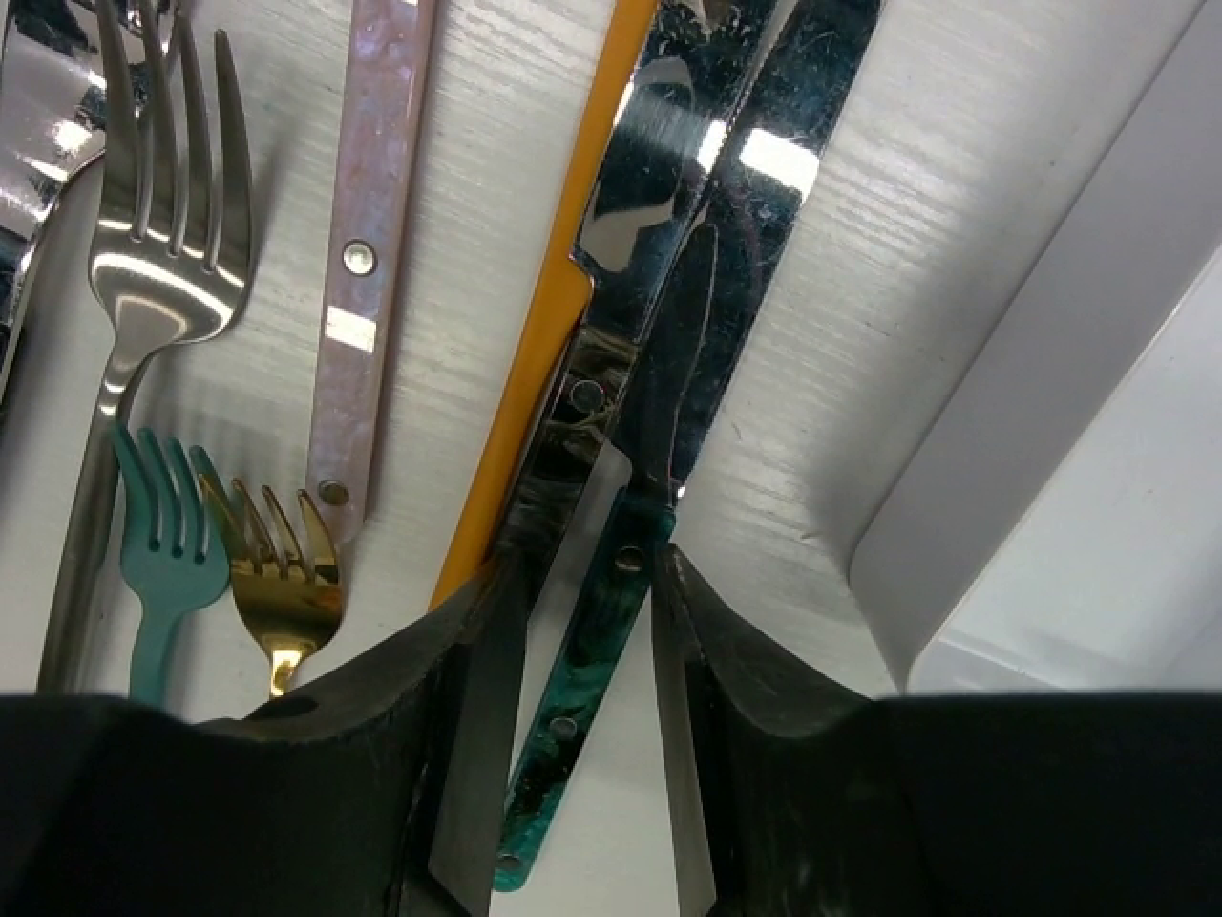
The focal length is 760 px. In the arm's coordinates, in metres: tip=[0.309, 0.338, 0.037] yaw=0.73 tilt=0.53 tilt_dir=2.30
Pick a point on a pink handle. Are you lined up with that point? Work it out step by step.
Pink handle: pixel (392, 29)
Spot straight below the gripper: (589, 550)
Gap right in the image ≈ -0.028 m
Gap up in the image ≈ 0.093 m
Image right, in the arm's axes = (cos(yaw), sin(yaw)) = (cos(0.73), sin(0.73)) = (0.745, 0.667)
Image up, in the arm's axes = (-sin(yaw), cos(yaw)) = (-0.667, 0.745)
Move = gap right * image right + gap up * image up = -0.028 * (0.745, 0.667) + 0.093 * (-0.667, 0.745) = (-0.083, 0.051) m
Target = tip + move = (0.309, 0.338) + (-0.083, 0.051) = (0.226, 0.389) m
Distance to move = sqrt((-0.083)^2 + 0.051^2) = 0.097 m
Lined up (within 0.02 m)? 0.097 >= 0.02, so no
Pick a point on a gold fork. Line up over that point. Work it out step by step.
Gold fork: pixel (287, 593)
Spot straight below the gripper: (589, 550)
Gap right in the image ≈ -0.064 m
Gap up in the image ≈ -0.010 m
Image right, in the arm's axes = (cos(yaw), sin(yaw)) = (cos(0.73), sin(0.73)) = (0.745, 0.667)
Image up, in the arm's axes = (-sin(yaw), cos(yaw)) = (-0.667, 0.745)
Move = gap right * image right + gap up * image up = -0.064 * (0.745, 0.667) + (-0.010) * (-0.667, 0.745) = (-0.041, -0.050) m
Target = tip + move = (0.309, 0.338) + (-0.041, -0.050) = (0.268, 0.288) m
Distance to move = sqrt((-0.041)^2 + (-0.050)^2) = 0.065 m
Already lined up (within 0.02 m)? 0.065 >= 0.02, so no
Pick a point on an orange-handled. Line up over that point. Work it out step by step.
Orange-handled: pixel (562, 291)
Spot straight below the gripper: (589, 550)
Gap right in the image ≈ -0.003 m
Gap up in the image ≈ 0.052 m
Image right, in the arm's axes = (cos(yaw), sin(yaw)) = (cos(0.73), sin(0.73)) = (0.745, 0.667)
Image up, in the arm's axes = (-sin(yaw), cos(yaw)) = (-0.667, 0.745)
Move = gap right * image right + gap up * image up = -0.003 * (0.745, 0.667) + 0.052 * (-0.667, 0.745) = (-0.037, 0.037) m
Target = tip + move = (0.309, 0.338) + (-0.037, 0.037) = (0.272, 0.375) m
Distance to move = sqrt((-0.037)^2 + 0.037^2) = 0.052 m
Already lined up (within 0.02 m)? 0.052 >= 0.02, so no
